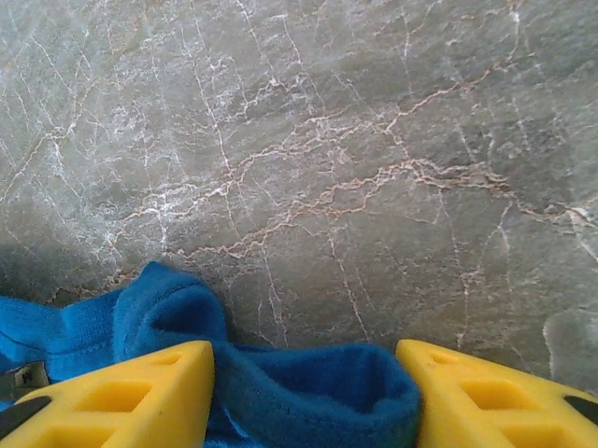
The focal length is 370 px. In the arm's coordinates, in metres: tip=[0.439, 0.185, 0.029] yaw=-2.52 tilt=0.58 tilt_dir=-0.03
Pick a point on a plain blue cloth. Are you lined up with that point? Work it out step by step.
Plain blue cloth: at (337, 396)
Going straight down, the gripper lands at: (304, 358)
Offset right in the image ~ 0.011 m
Offset up in the image ~ -0.005 m
Image right, in the arm's axes = (cos(yaw), sin(yaw)) = (cos(-2.52), sin(-2.52)) = (-0.813, -0.582)
Image up, in the arm's axes = (-sin(yaw), cos(yaw)) = (0.582, -0.813)
Move = offset right * image right + offset up * image up = 0.011 * (-0.813, -0.582) + (-0.005) * (0.582, -0.813) = (-0.012, -0.002) m
Target = tip + move = (0.439, 0.185) + (-0.012, -0.002) = (0.427, 0.183) m
Distance to move = sqrt((-0.012)**2 + (-0.002)**2) = 0.012 m
Lined up (within 0.02 m)? 0.012 < 0.02, so yes
